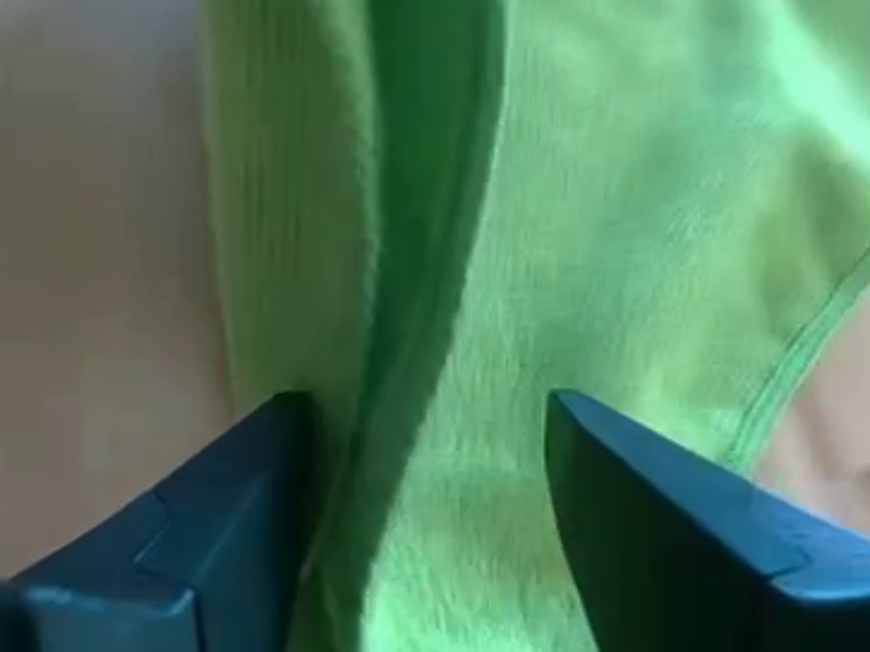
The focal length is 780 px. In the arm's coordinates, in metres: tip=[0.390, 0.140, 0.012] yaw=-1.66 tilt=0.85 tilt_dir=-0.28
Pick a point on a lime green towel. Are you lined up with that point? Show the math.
Lime green towel: pixel (614, 85)
Where the gripper would land if lowered straight down: (410, 447)
Gap right in the image ≈ 0.051 m
Gap up in the image ≈ 0.085 m
Image right, in the arm's axes = (cos(yaw), sin(yaw)) = (cos(-1.66), sin(-1.66)) = (-0.089, -0.996)
Image up, in the arm's axes = (-sin(yaw), cos(yaw)) = (0.996, -0.089)
Move = gap right * image right + gap up * image up = 0.051 * (-0.089, -0.996) + 0.085 * (0.996, -0.089) = (0.080, -0.058) m
Target = tip + move = (0.390, 0.140) + (0.080, -0.058) = (0.470, 0.082) m
Length of the move = sqrt(0.080^2 + (-0.058)^2) = 0.099 m
Lined up (within 0.02 m)? 0.099 >= 0.02, so no
